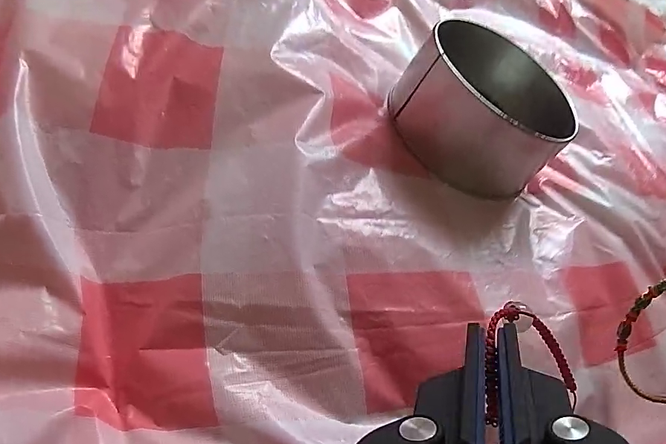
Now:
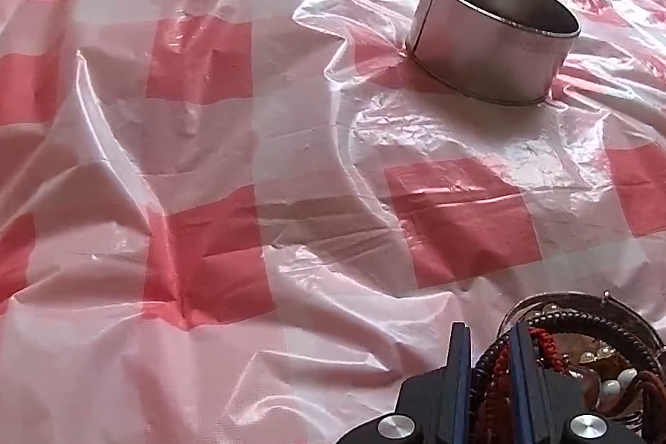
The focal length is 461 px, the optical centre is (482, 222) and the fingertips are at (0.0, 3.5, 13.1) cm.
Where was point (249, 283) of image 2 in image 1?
[192, 392]
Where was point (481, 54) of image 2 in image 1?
[468, 138]
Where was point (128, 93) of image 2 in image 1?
[71, 122]
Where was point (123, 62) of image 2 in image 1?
[70, 80]
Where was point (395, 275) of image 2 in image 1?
[345, 400]
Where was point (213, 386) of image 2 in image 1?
out of view
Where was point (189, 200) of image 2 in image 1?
[127, 272]
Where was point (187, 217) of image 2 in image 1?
[124, 292]
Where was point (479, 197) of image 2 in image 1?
[442, 320]
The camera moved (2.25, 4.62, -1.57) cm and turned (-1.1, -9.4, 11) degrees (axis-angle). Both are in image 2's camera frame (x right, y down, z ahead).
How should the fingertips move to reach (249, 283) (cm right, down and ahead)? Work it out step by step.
Same point in image 1: (192, 392)
Lens distortion: too large to triangulate
Depth ~ 15.1 cm
Right of the camera ~ -8.5 cm
Down from the camera ~ 2.2 cm
Offset = (right, down, depth) - fingertips = (-8.5, 2.2, 15.1) - (0.0, 3.5, 13.1) = (-8.5, -1.3, 2.0) cm
Between the fingers? no
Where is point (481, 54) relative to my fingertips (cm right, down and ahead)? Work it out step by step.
Same point in image 1: (468, 138)
Lens distortion: too large to triangulate
Depth ~ 23.6 cm
Right of the camera ~ -0.1 cm
Down from the camera ~ -9.1 cm
Offset = (right, down, depth) - fingertips = (-0.1, -9.1, 23.6) - (0.0, 3.5, 13.1) = (-0.1, -12.6, 10.5) cm
Between the fingers? no
